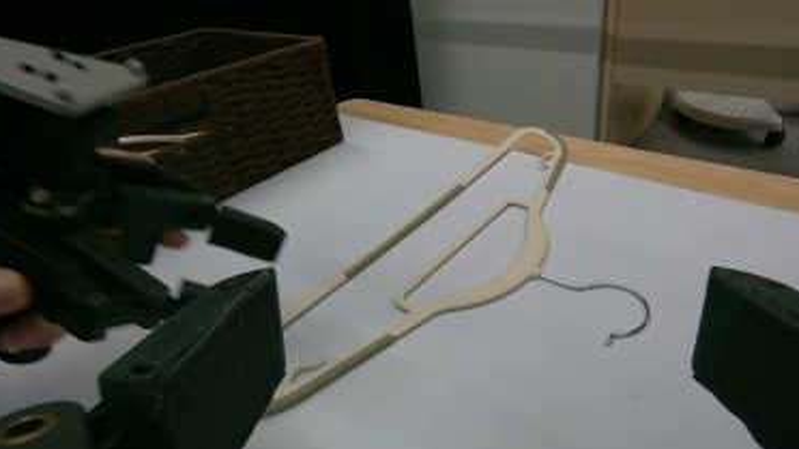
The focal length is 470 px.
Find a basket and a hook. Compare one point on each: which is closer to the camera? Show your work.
Basket: pixel (239, 91), depth: about 45.4 cm
Hook: pixel (615, 336), depth: about 27.8 cm
Depths: 27.8 < 45.4
Closer: hook
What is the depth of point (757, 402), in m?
0.080
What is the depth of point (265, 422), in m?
0.260
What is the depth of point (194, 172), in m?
0.443
